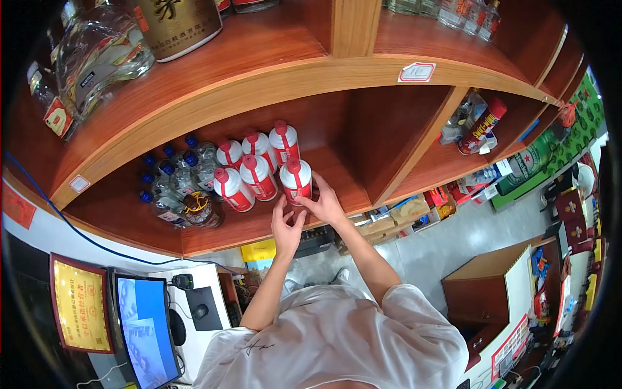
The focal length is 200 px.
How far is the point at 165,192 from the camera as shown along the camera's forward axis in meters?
0.459

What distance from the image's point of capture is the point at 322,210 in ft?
1.565

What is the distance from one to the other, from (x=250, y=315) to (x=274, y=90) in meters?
0.450

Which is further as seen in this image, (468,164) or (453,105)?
(468,164)

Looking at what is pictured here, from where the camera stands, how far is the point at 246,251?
48.65 inches

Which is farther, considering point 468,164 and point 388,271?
point 468,164

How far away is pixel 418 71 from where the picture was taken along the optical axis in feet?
0.460

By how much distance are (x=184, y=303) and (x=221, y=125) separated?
78.2cm

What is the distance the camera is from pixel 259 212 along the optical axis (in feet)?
1.927

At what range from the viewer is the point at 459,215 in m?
1.525

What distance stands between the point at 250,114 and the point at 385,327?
0.531 m

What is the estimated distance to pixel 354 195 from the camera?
595 millimetres

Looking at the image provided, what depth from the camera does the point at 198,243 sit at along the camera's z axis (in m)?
0.539

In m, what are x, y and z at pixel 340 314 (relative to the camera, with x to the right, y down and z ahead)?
(0.064, 0.247, 0.349)

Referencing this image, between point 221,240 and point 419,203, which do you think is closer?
point 221,240

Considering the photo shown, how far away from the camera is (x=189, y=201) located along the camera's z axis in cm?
43.6

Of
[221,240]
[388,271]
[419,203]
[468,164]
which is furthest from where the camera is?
[419,203]

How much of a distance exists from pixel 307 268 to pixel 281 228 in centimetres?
118.7

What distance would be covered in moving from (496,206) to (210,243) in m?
2.639

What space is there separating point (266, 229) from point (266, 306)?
0.784 feet

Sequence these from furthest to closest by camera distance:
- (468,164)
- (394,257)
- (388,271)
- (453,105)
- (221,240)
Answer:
(394,257) → (468,164) → (221,240) → (388,271) → (453,105)

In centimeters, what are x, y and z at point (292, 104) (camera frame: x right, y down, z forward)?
(-4.7, -24.0, 50.7)

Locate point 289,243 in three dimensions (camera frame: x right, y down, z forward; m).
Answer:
(-0.048, 0.123, 0.473)
